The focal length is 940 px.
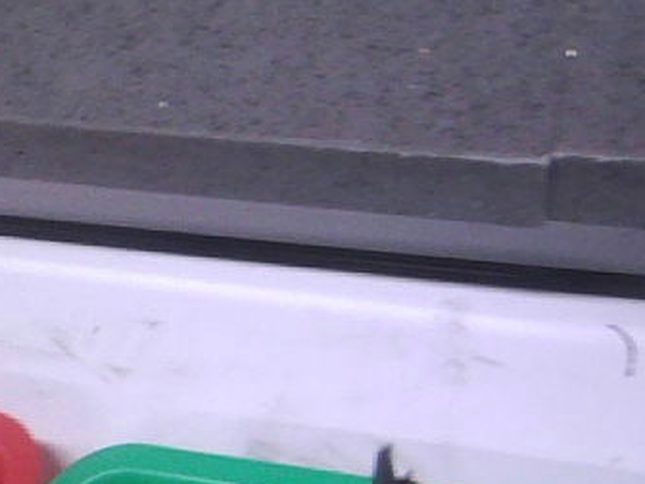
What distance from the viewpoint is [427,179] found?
15.07 inches

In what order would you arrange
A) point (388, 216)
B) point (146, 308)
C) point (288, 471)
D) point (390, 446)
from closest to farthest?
1. point (288, 471)
2. point (390, 446)
3. point (388, 216)
4. point (146, 308)

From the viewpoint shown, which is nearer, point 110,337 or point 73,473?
point 73,473

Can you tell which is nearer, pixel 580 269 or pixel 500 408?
pixel 500 408

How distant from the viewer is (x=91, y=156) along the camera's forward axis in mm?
430

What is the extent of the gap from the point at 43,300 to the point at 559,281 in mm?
254

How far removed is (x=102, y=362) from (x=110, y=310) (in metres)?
0.031

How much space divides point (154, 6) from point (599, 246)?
0.236 meters

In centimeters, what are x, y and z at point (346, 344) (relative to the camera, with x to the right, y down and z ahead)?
(1.1, 4.7, 43.3)

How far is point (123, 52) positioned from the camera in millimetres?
441

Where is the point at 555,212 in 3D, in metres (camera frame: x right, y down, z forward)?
(0.094, -0.012, 0.383)

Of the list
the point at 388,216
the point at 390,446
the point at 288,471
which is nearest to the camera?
the point at 288,471

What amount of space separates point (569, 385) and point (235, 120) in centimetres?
18.1

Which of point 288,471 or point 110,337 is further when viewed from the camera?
point 110,337

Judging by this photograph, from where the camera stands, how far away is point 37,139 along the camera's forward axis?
1.407 feet

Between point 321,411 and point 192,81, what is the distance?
0.510ft

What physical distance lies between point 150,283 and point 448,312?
15.0cm

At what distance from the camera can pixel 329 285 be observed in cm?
45.6

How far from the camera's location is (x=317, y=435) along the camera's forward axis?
405mm

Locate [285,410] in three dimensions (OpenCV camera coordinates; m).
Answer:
(-0.017, 0.074, 0.415)

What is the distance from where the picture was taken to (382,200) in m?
0.401

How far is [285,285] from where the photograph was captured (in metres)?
0.461

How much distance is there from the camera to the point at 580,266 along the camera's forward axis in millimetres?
429
